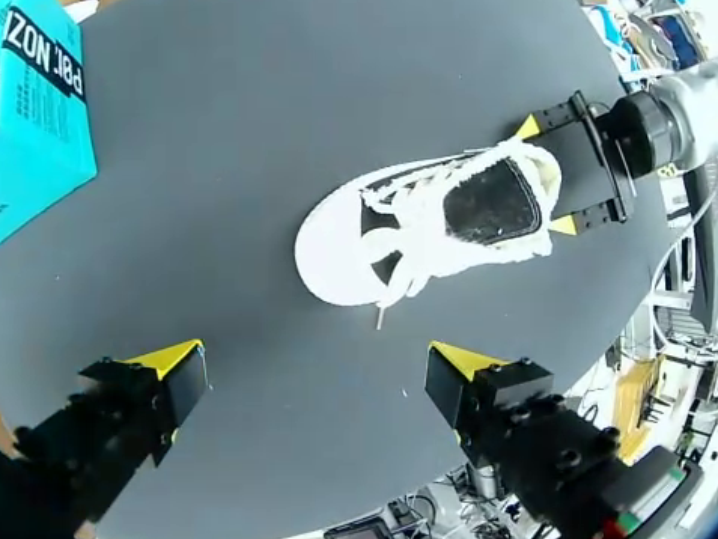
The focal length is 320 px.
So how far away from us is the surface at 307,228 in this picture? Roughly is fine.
24 centimeters
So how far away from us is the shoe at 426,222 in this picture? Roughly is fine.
19 centimeters
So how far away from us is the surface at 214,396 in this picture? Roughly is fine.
25 centimeters
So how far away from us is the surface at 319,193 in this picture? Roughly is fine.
26 centimeters
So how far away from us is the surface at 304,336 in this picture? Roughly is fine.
27 centimeters
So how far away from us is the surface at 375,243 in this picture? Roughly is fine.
21 centimeters
